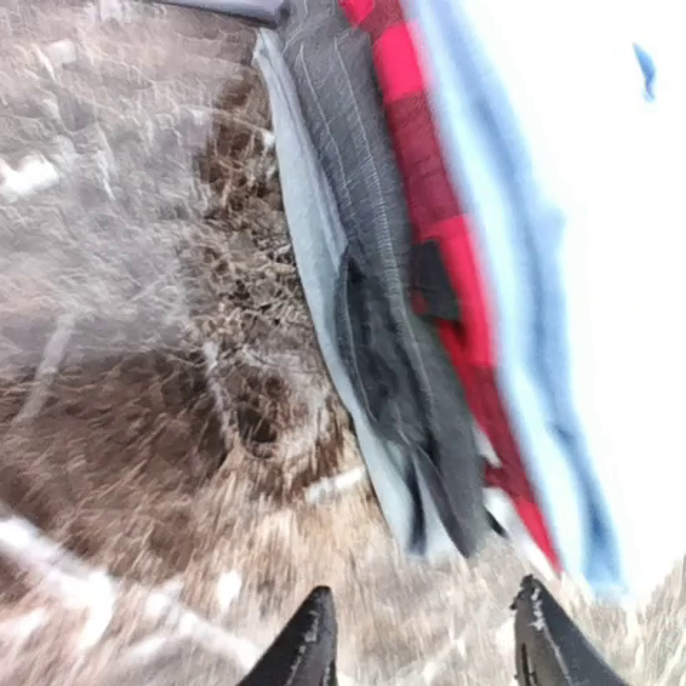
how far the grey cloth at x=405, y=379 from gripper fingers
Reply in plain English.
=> roughly 0.061 metres
